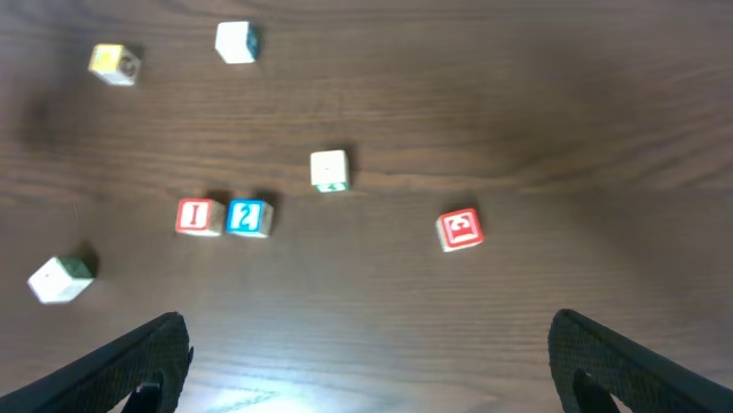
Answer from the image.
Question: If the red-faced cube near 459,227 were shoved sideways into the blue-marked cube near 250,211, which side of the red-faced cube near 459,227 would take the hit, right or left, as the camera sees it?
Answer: left

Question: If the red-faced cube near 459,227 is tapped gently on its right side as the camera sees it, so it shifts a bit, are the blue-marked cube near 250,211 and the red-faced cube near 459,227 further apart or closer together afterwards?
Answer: closer together

